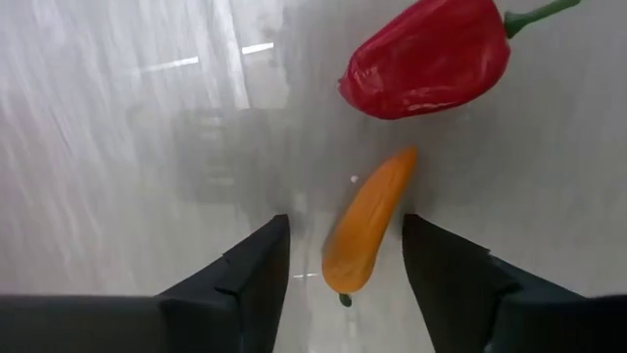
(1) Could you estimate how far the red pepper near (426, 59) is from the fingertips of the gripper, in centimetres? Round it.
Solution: The gap is 6 cm.
